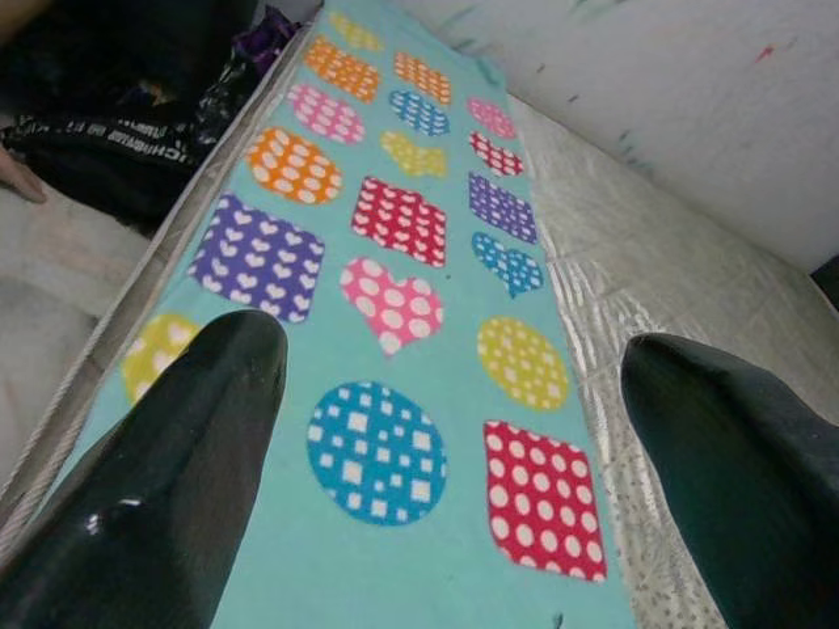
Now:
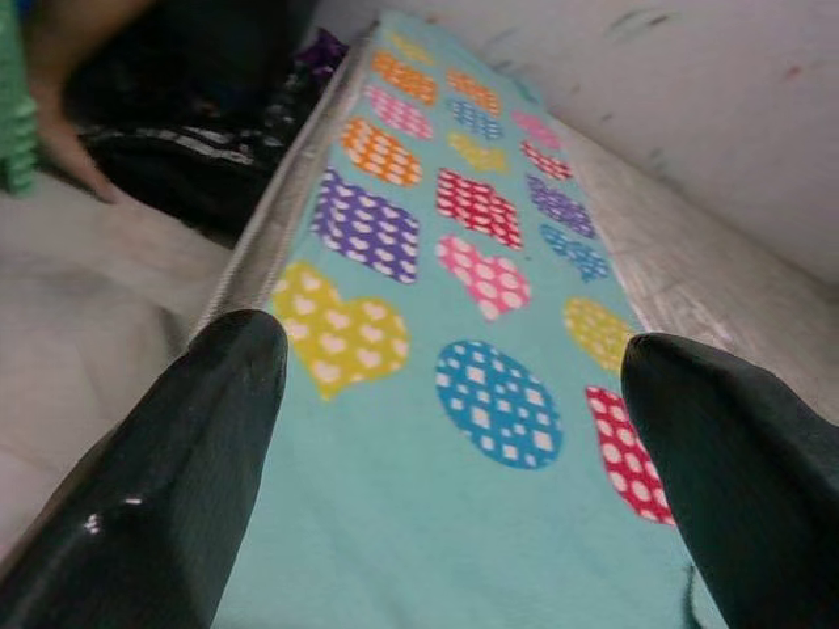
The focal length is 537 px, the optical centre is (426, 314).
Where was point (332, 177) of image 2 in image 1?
[227, 204]
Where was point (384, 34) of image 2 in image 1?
[328, 19]
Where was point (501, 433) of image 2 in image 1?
[373, 487]
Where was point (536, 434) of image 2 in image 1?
[415, 484]
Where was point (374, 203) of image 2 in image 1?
[275, 229]
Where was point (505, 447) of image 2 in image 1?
[374, 503]
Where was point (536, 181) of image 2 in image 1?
[479, 180]
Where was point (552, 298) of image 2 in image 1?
[468, 320]
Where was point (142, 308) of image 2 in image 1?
[69, 318]
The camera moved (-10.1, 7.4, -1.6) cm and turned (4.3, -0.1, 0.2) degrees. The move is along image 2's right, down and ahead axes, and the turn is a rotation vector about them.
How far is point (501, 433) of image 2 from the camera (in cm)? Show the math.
In image 1: (373, 487)
Lens distortion: small
Without the rotation = (373, 487) rotated by (-4.3, 0.1, -0.2) degrees = (373, 533)
Parallax in x = 373 − 501 = -128 px
Pixels from centre = 373 − 426 = -53 px
Depth = (focal length × move right − pixels from centre × move ahead) / parallax = (537 × (-10.1) − (-53) × (-1.6)) / (-128) = (-5423.7 − 84.8) / (-128) = -5508.5 / (-128) = 43.0 cm
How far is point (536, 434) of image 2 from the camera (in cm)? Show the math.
In image 1: (415, 484)
Lens distortion: small
Without the rotation = (415, 484) rotated by (-4.3, 0.1, -0.2) degrees = (416, 530)
Parallax in x = 416 − 536 = -120 px
Pixels from centre = 416 − 426 = -10 px
Depth = (focal length × move right − pixels from centre × move ahead) / parallax = (537 × (-10.1) − (-10) × (-1.6)) / (-120) = (-5423.7 − 16) / (-120) = -5439.7 / (-120) = 45.3 cm
